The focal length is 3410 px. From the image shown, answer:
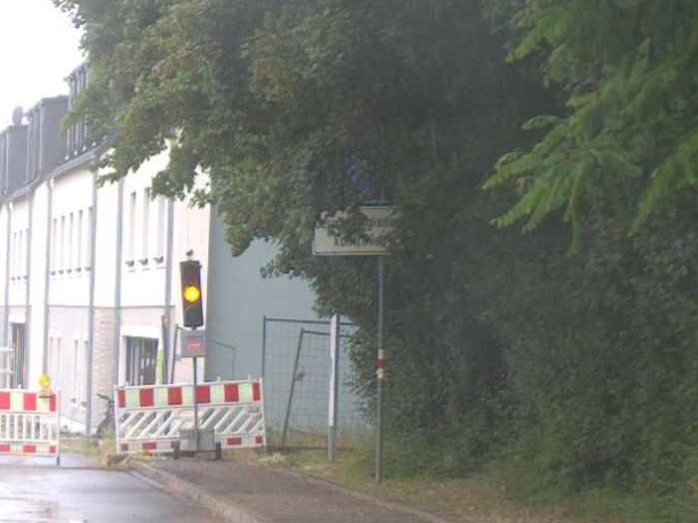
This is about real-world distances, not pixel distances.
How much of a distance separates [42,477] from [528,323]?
63.3ft

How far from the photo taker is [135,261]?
70.6m

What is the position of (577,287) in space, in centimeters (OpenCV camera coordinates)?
(186, 22, 2809)

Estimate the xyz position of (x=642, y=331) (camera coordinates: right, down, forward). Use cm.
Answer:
(229, 55, 2695)

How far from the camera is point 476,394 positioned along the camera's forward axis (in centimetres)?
3815

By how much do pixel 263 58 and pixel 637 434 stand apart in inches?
176

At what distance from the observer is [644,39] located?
16.4 m

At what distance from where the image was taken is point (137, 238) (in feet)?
231

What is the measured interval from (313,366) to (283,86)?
29.3 m

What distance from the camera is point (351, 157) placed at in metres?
29.9

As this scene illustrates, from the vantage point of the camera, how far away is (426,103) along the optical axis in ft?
112

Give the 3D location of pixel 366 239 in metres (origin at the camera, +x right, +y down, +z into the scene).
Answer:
(0.19, -0.23, 36.21)

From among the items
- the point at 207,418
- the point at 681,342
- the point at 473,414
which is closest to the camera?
the point at 681,342

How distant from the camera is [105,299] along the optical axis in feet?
249

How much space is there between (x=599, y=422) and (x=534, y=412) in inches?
94.0

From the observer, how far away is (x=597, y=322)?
29358 millimetres

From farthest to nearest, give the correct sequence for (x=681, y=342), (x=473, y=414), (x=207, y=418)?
(x=207, y=418)
(x=473, y=414)
(x=681, y=342)

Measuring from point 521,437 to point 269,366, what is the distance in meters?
19.7

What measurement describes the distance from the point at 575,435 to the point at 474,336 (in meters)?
7.30

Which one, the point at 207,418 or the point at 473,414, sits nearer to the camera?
the point at 473,414

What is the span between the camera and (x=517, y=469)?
37.0m

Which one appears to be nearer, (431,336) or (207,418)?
(431,336)
